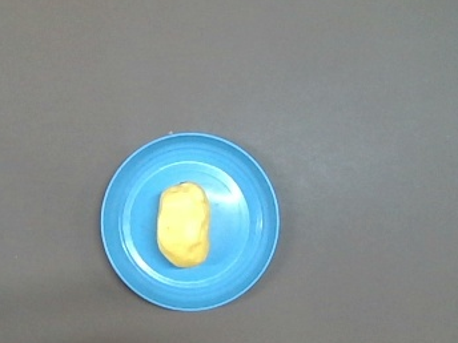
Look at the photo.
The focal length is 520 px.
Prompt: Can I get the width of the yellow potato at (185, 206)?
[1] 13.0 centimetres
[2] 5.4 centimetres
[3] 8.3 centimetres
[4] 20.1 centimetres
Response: [2]

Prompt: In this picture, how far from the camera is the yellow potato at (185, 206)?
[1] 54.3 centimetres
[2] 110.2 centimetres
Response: [1]

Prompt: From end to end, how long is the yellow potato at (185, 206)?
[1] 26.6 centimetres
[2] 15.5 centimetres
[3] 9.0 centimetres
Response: [3]

